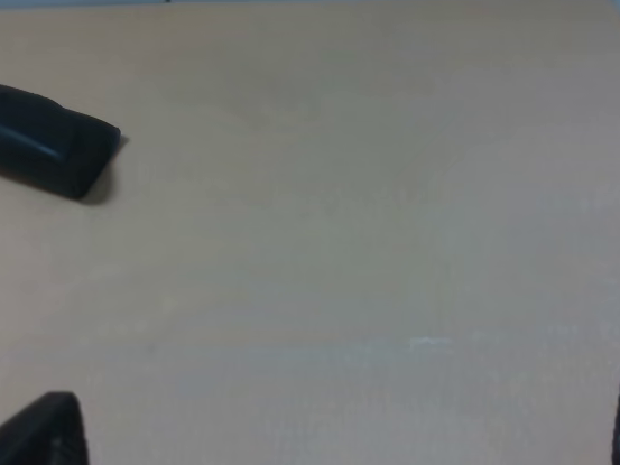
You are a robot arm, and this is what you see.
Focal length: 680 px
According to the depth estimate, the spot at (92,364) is 41.6 centimeters from the camera.
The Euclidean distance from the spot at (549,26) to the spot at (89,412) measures 54.3 centimeters.
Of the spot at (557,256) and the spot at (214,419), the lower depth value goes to the spot at (214,419).
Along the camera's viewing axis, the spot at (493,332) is 43.2 centimeters out.
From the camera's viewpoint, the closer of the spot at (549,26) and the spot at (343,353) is the spot at (343,353).
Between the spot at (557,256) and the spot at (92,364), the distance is 31.5 centimeters.
